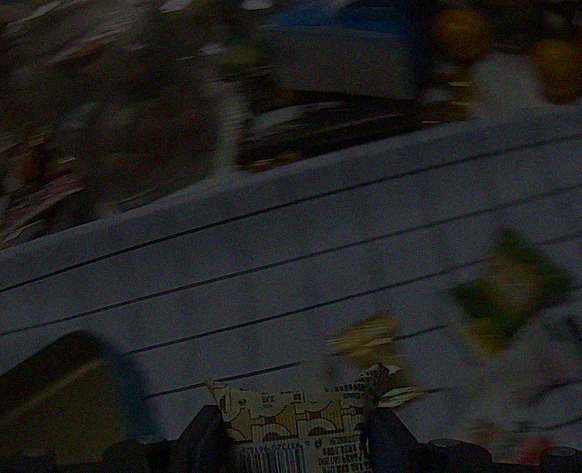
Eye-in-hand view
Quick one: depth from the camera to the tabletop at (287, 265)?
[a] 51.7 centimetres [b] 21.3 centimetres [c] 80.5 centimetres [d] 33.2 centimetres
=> [d] 33.2 centimetres
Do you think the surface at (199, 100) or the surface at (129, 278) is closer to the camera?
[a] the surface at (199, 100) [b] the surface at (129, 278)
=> [b] the surface at (129, 278)
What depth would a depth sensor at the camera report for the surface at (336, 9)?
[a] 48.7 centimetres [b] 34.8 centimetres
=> [b] 34.8 centimetres
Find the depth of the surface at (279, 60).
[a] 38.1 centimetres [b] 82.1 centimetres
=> [a] 38.1 centimetres
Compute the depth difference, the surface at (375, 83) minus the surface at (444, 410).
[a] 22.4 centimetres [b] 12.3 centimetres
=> [b] 12.3 centimetres
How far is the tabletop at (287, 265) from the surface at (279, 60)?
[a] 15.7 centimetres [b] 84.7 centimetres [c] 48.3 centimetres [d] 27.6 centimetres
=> [a] 15.7 centimetres
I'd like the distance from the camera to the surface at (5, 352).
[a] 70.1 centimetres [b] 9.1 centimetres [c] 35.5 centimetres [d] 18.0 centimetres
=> [c] 35.5 centimetres
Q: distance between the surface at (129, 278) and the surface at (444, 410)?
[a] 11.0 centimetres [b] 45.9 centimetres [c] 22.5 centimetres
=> [c] 22.5 centimetres
